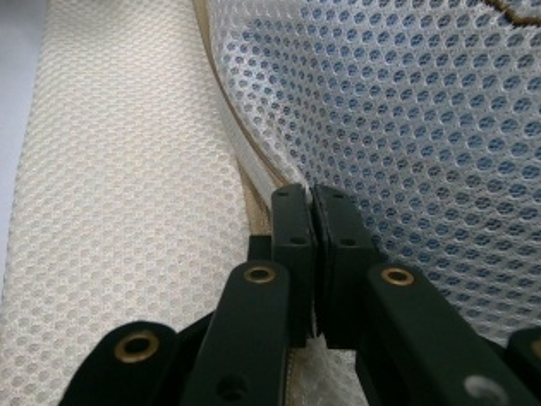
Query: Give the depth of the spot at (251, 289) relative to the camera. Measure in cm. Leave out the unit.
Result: 7
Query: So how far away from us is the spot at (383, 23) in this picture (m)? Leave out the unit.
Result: 0.10
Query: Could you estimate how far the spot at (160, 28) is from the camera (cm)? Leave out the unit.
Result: 18
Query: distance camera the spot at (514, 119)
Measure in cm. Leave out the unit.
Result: 9
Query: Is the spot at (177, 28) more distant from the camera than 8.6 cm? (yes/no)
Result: yes
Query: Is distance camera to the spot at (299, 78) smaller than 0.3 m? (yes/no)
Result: yes
